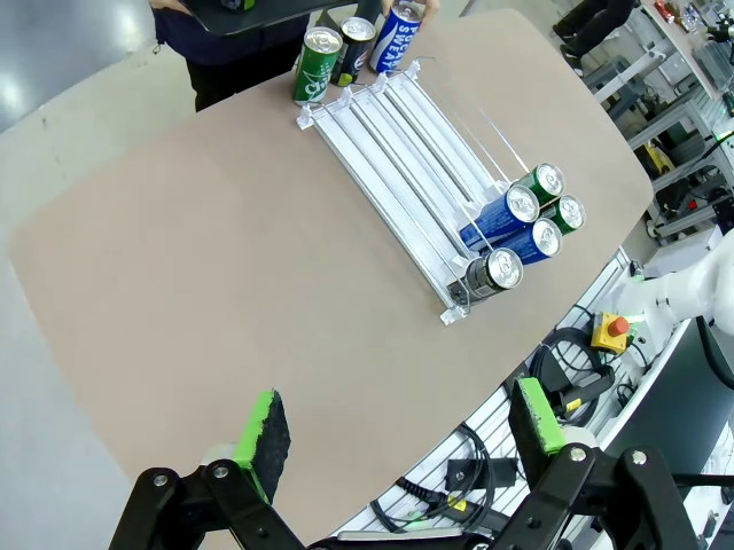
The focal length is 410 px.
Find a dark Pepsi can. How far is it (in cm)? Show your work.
Position in the image: (536, 243)
Edges: (524, 229), (541, 261)
Size in pixels = √((541 - 524)² + (261 - 229)²) = 36 px
Real size ≈ 4.7 cm
Depth = focal length · real size / size in pixels = 410 · 4.7 / 36 = 53.5 cm
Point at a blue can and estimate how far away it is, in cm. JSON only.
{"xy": [516, 209], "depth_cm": 50.3}
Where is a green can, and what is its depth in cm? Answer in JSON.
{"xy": [322, 42], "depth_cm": 48.3}
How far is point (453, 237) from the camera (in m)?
0.623
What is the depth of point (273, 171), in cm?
56.5
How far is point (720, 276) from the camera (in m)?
0.618
